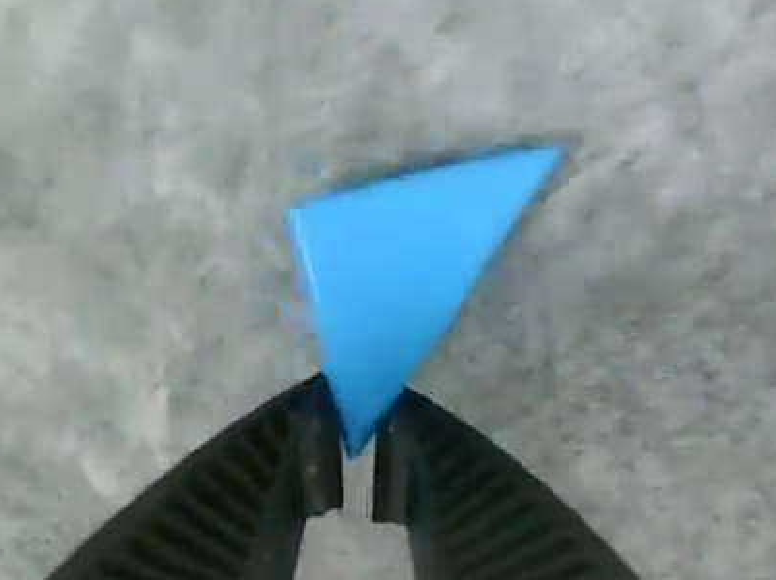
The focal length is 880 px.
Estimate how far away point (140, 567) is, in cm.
9.1
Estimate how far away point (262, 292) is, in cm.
12.1
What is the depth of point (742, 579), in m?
0.147
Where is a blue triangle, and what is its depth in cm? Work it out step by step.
Pixel: (403, 254)
Opposite edges: (310, 202), (460, 304)
Size in the image = sqrt((460 - 310)^2 + (304 - 202)^2) = 181 px
Actual size ≈ 2.3 cm
Depth = focal length * actual size / size in the image = 880 * 2.3 / 181 = 11.2 cm
